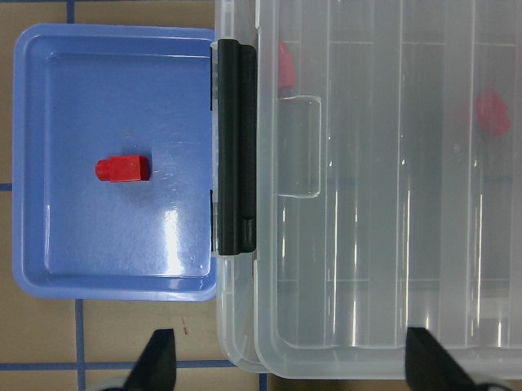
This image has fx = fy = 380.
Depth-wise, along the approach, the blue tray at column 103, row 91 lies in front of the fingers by 13.3 inches.
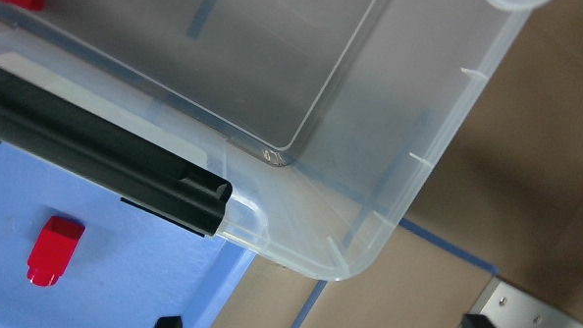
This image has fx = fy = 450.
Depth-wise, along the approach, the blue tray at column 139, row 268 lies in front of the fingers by 10.9 inches.
